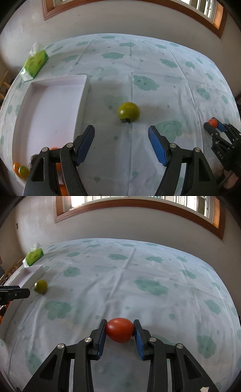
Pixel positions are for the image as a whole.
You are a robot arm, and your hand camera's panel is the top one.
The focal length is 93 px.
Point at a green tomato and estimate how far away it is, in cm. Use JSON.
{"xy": [129, 112], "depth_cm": 14.2}
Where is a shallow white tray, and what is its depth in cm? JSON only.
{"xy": [81, 96], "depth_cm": 15.4}
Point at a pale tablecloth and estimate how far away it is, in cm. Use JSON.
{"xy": [150, 60], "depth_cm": 26.1}
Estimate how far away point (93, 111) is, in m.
0.174
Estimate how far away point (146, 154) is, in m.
0.136
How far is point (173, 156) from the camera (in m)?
0.058
